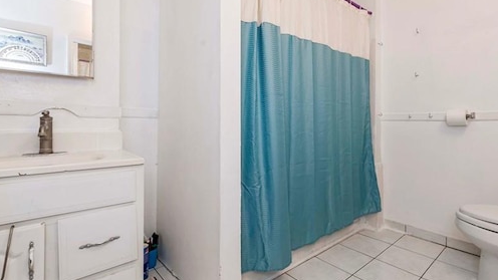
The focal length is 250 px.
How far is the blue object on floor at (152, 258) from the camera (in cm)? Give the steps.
Edges: (153, 248), (152, 268)
True size ≈ 11.9 cm
Size in pixels = sqrt((153 - 152)^2 + (268 - 248)^2) = 20 px
Depth = focal length * true size / size in pixels = 250 * 11.9 / 20 = 148.8 cm
